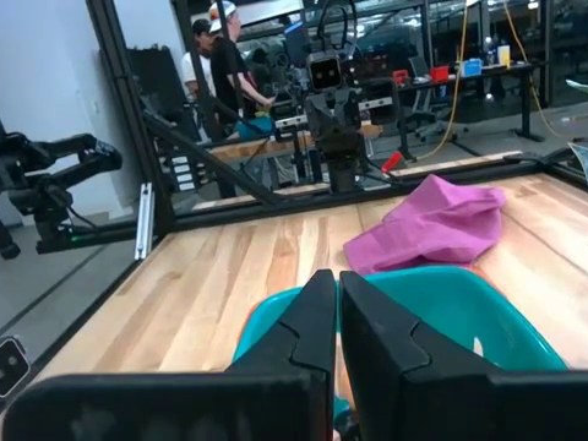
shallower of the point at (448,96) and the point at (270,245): the point at (270,245)
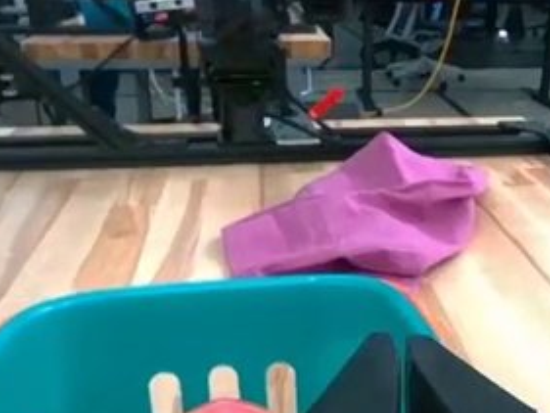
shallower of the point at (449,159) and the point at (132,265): the point at (132,265)
